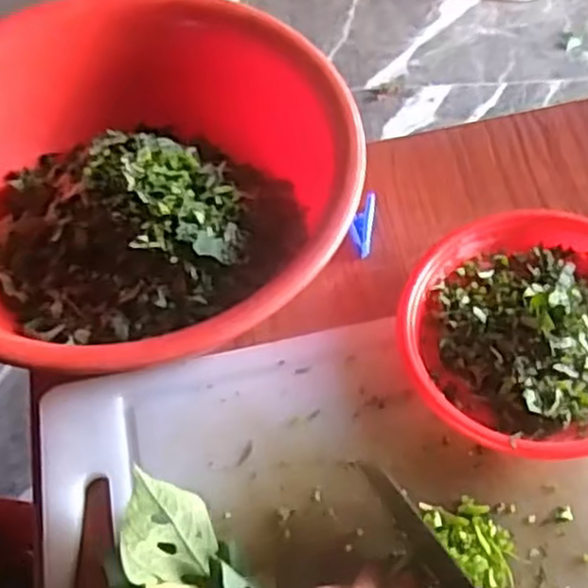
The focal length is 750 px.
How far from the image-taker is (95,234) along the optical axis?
576 millimetres

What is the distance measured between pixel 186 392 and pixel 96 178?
0.166 metres

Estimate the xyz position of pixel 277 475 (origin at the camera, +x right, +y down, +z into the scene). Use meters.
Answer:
(-0.011, 0.127, 0.517)

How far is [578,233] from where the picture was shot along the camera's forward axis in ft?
1.901

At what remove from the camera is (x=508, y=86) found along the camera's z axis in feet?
4.592

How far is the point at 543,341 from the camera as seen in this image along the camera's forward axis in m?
0.511

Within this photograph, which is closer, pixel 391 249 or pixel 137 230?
pixel 137 230

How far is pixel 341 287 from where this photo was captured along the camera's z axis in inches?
24.39

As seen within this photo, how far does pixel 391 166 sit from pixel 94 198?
253mm

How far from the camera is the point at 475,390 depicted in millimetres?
525

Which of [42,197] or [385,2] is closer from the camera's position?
[42,197]

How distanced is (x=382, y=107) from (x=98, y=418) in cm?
99.3

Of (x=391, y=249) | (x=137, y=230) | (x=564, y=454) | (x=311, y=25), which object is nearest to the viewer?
(x=564, y=454)

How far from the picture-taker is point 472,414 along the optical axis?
0.519 m

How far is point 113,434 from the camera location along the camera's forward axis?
55.0 cm

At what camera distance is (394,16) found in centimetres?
152.2

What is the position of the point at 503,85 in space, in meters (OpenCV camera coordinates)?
(0.380, -0.370, 1.375)

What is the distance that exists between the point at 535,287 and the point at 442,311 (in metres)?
0.070

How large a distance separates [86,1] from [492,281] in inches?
15.21

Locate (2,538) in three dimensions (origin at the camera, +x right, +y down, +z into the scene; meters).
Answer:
(-0.242, 0.206, 0.644)

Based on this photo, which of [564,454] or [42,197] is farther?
[42,197]

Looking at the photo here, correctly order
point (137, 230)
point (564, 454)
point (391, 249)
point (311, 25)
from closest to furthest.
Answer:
point (564, 454)
point (137, 230)
point (391, 249)
point (311, 25)

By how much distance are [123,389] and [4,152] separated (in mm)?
229
